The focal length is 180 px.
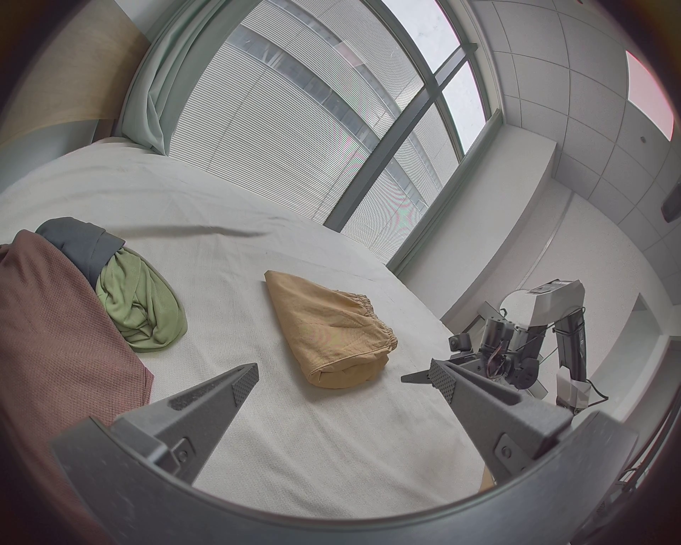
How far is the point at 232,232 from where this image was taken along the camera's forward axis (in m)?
0.442

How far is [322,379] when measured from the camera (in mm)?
236

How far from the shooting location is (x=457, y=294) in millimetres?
1792

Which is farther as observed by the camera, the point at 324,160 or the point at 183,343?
the point at 324,160

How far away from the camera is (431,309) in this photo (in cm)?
193.7

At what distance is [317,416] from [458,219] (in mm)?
2314

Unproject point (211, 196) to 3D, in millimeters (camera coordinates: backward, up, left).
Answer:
(-551, 277, 462)

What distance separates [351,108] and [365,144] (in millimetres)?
305

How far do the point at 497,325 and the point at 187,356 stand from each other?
474mm

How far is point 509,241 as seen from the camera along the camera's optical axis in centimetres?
170.5

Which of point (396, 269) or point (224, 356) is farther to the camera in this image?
point (396, 269)

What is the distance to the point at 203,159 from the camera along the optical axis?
746mm

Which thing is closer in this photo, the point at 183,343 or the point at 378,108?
the point at 183,343

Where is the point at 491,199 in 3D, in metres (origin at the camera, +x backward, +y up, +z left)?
(-1.641, 0.836, -1.727)

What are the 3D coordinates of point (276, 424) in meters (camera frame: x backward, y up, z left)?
(-0.169, -0.175, 0.074)

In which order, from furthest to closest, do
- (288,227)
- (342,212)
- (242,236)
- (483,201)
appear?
(483,201)
(342,212)
(288,227)
(242,236)

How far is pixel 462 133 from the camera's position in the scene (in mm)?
1602

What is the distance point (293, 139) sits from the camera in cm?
96.7

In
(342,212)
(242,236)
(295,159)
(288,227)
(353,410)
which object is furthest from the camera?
(342,212)

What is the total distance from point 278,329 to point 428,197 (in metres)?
2.170

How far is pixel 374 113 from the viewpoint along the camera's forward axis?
1.124 metres

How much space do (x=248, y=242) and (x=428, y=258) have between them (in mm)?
2033

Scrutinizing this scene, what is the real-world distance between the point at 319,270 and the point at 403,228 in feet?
5.400
